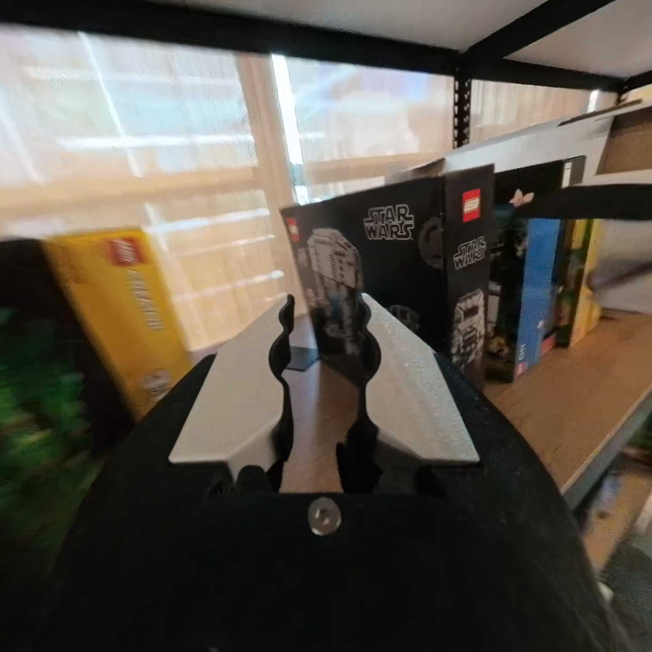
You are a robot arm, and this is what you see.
(1) What's the depth of pixel (67, 324) in this frame?
Solution: about 16.0 centimeters
(2) Which one is closer up, the black box at (389, 268) or pixel (574, 120)?
Solution: the black box at (389, 268)
(3) From this vantage point, how far off is pixel (141, 7)?
Solution: about 43.7 centimeters
(4) I'd like to know how much farther pixel (289, 98) is than pixel (23, 152) from where the camera is.
Solution: about 18.0 centimeters
(5) Which sits closer to the camera, pixel (144, 254) or pixel (209, 503), in this frame?
Solution: pixel (209, 503)
